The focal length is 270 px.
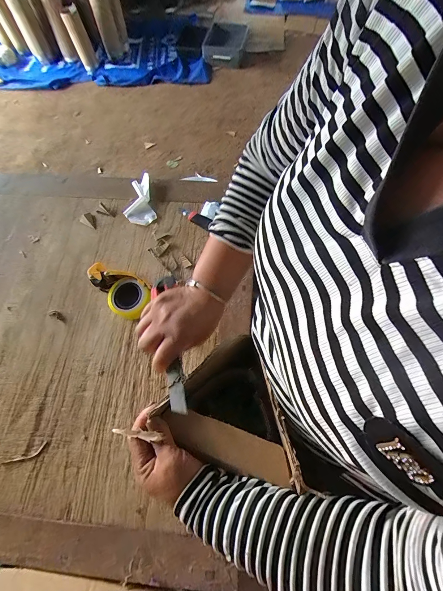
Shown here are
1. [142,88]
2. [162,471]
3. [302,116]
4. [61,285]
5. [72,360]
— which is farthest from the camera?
[142,88]

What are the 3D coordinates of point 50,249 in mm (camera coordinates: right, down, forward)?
(-492, -131, 780)

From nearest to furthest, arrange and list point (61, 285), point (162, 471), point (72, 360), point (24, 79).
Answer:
point (162, 471), point (72, 360), point (61, 285), point (24, 79)

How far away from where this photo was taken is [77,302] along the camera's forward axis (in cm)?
72.9

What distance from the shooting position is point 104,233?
80.2 cm

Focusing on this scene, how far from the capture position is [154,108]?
183.1 cm

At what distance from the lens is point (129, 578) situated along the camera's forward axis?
52.8 cm

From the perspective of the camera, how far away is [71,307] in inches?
28.40

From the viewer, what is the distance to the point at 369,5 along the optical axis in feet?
0.558

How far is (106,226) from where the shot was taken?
80.8 centimetres

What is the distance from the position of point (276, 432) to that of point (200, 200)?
0.698 m

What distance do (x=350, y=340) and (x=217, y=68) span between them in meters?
2.426

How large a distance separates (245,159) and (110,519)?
729 millimetres

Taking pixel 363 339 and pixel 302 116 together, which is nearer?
pixel 363 339

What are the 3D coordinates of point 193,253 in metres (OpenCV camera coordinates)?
(-0.078, -0.119, 0.769)

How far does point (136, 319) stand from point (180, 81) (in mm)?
1968

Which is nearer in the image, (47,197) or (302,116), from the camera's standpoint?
(302,116)

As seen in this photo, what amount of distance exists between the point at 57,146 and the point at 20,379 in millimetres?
1495

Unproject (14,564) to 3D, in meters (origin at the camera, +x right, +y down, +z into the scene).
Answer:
(-0.408, 0.530, 0.535)

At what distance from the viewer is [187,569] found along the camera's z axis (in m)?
0.534

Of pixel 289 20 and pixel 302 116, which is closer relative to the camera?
pixel 302 116

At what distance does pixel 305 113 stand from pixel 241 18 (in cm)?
245.3

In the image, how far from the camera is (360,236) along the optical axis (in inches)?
6.45
